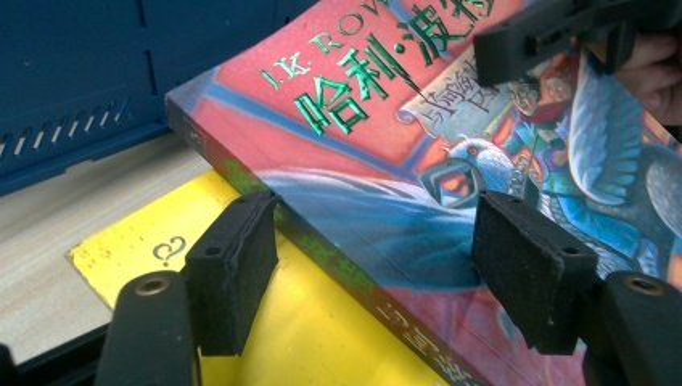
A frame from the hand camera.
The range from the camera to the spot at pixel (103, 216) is 15.1 cm.
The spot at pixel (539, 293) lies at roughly 6.4 cm from the camera.
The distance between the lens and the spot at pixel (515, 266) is 7.3 cm.
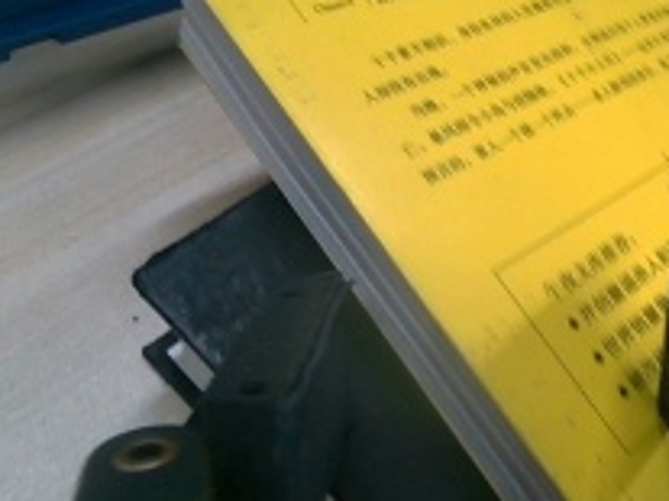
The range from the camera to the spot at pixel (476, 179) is 10.0 cm.
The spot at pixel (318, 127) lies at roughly 9.9 cm from the camera.
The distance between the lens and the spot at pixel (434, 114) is 10.4 cm.
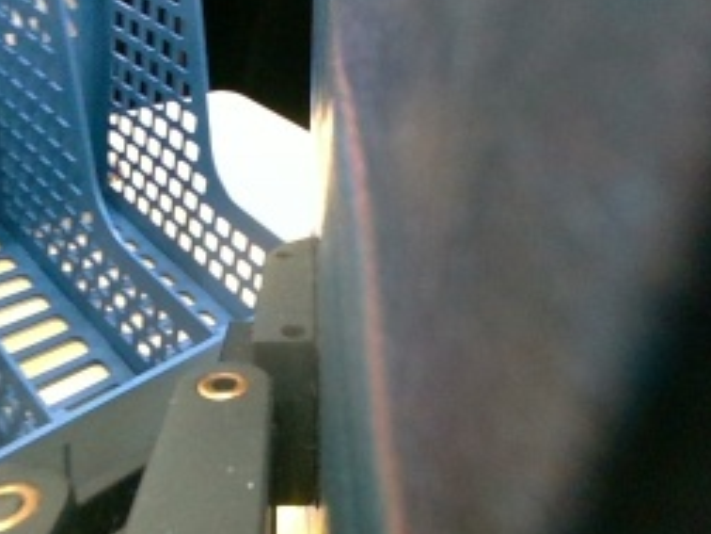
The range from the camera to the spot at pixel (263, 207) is 55.5 cm.
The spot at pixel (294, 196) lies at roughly 58.3 cm from the camera.
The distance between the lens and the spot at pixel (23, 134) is 36.6 cm.
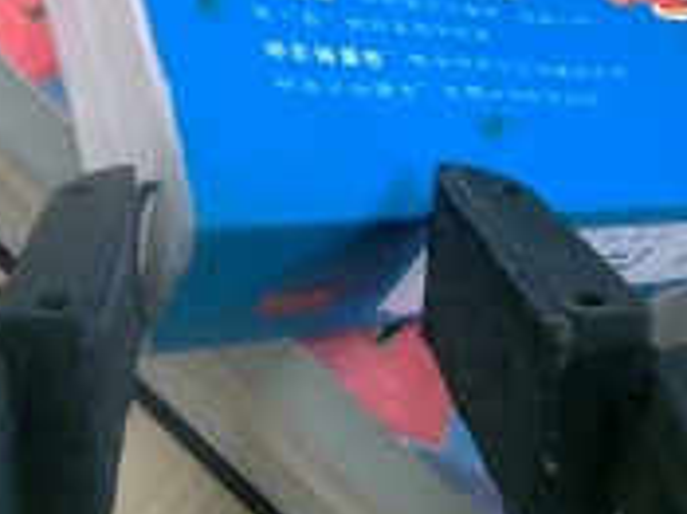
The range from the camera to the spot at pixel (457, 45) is 13.0 cm.
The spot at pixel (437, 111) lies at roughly 11.3 cm from the camera.
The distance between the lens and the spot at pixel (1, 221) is 18.3 cm.
